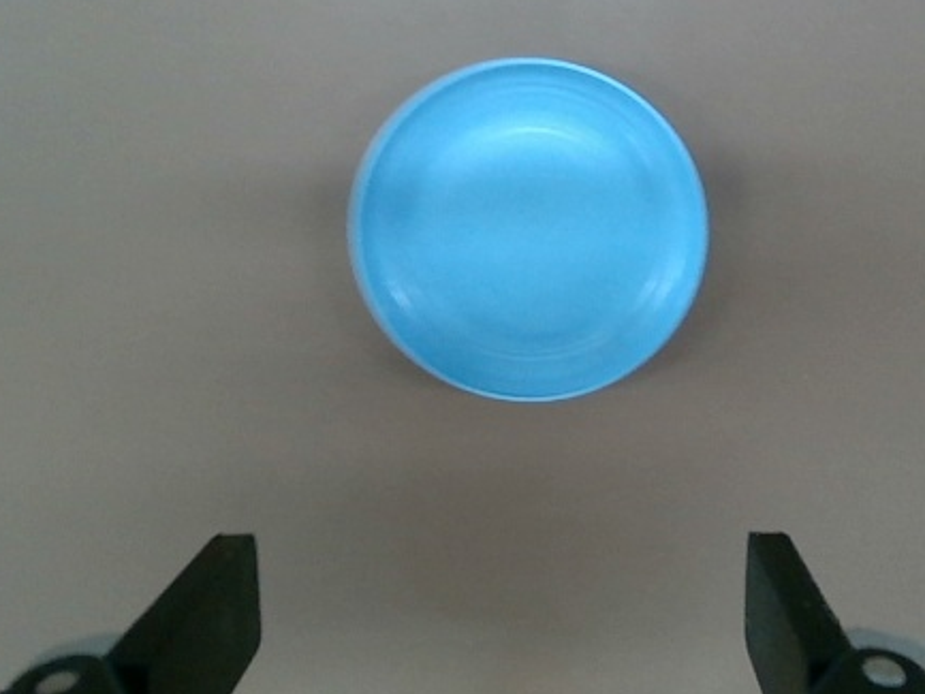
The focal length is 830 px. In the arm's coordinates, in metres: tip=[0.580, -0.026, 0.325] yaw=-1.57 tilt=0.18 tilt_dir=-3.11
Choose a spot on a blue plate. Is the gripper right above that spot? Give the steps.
Blue plate: pixel (530, 216)
Going straight down, the gripper lands at: (536, 196)
Offset right in the image ≈ -0.004 m
Offset up in the image ≈ -0.011 m
Image right, in the arm's axes = (cos(yaw), sin(yaw)) = (cos(-1.57), sin(-1.57)) = (0.001, -1.000)
Image up, in the arm's axes = (-sin(yaw), cos(yaw)) = (1.000, 0.001)
Move = offset right · image right + offset up · image up = -0.004 · (0.001, -1.000) + (-0.011) · (1.000, 0.001) = (-0.011, 0.004) m
Goal = tip + move = (0.580, -0.026) + (-0.011, 0.004) = (0.569, -0.022) m
Distance to move = √((-0.011)² + 0.004²) = 0.012 m
Lined up (within 0.02 m)? 0.012 < 0.02, so yes
